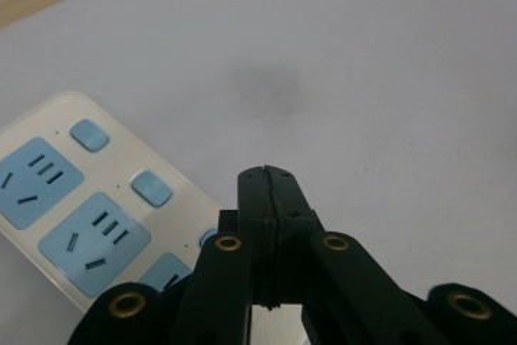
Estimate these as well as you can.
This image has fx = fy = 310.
Which is it in the photo: is the power strip up or down from the blue switch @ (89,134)?
[A] up [B] down
[B]
Can you tell me if the blue switch is too wide for a gripper that opens to 0.03 m?
[A] No [B] Yes
[A]
